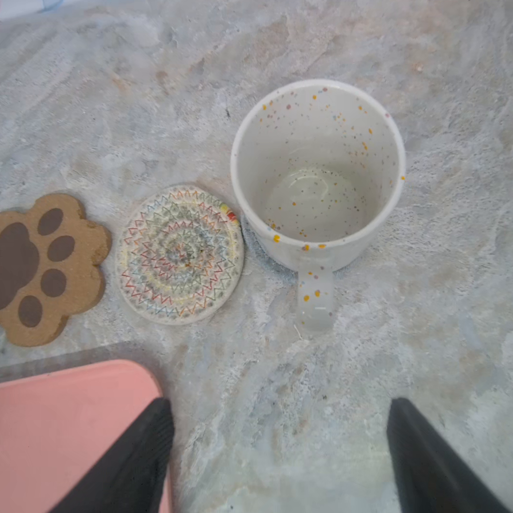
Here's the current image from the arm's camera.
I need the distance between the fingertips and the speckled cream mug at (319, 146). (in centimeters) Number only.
17.5
